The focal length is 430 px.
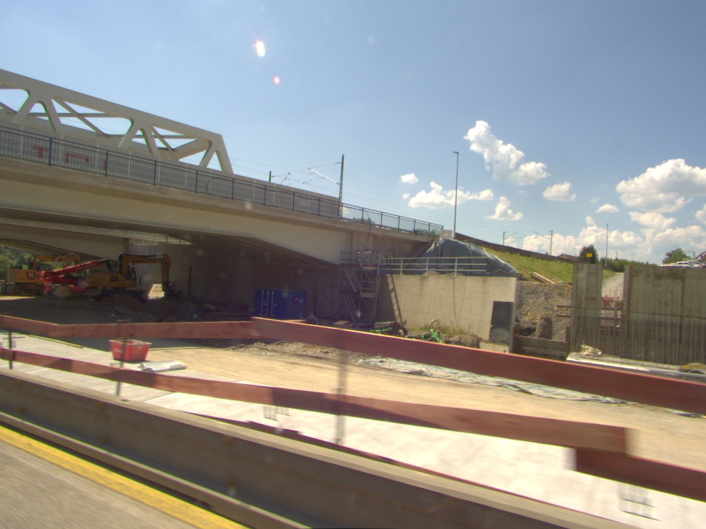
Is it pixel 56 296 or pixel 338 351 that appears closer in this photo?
pixel 338 351

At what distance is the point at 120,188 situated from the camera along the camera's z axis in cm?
2132

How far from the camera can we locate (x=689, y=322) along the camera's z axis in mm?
22907

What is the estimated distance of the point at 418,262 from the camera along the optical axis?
38046 millimetres

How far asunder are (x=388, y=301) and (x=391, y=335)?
5052mm

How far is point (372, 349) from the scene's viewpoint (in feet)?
65.4

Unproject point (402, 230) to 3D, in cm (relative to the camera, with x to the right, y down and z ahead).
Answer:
(427, -281, 3793)

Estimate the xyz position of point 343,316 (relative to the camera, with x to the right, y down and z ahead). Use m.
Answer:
(-0.79, 4.03, 34.70)

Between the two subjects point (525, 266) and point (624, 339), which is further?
point (525, 266)

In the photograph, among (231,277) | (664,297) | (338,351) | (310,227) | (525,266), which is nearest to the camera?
(338,351)

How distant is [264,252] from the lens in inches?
1335

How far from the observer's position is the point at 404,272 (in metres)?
37.7

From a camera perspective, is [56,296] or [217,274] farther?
[217,274]

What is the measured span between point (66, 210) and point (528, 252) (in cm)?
5142

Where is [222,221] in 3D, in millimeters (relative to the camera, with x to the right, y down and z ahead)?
(-8179, -2622, 27086)

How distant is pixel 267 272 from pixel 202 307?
6.53m

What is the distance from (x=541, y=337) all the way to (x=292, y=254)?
18.4 metres

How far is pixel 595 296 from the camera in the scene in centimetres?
2513

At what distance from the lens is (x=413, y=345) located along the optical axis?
24.4 metres

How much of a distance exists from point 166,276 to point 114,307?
13.3 m

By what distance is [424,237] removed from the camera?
40.1 m

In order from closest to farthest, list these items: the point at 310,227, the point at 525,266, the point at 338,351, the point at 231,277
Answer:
the point at 338,351 → the point at 310,227 → the point at 231,277 → the point at 525,266

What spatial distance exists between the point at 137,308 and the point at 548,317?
2885 centimetres
